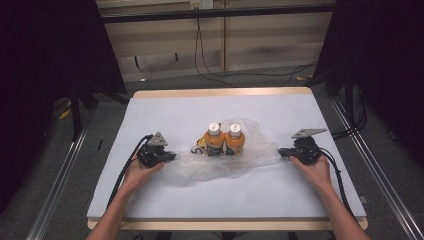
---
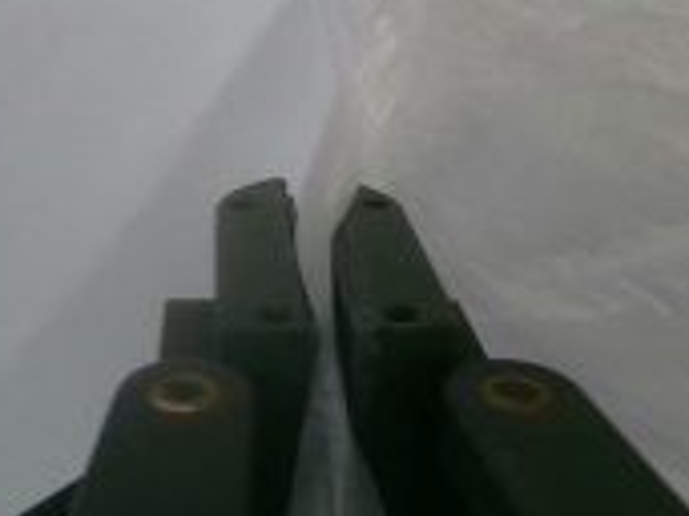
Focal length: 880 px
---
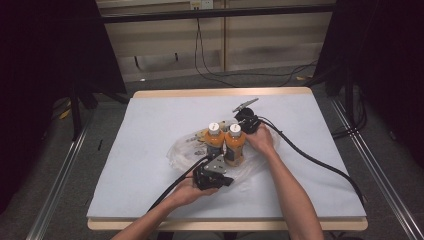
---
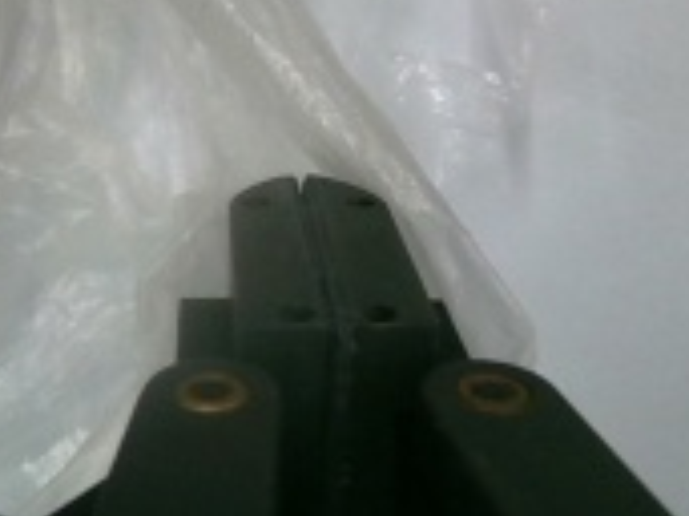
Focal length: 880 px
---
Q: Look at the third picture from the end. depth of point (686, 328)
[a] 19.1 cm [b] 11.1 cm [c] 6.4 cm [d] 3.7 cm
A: b
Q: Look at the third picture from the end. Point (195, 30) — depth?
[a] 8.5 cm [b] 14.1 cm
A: b
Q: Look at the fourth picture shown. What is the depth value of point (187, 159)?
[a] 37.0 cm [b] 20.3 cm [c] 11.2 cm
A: c
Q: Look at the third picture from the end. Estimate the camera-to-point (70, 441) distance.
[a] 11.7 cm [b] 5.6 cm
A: a
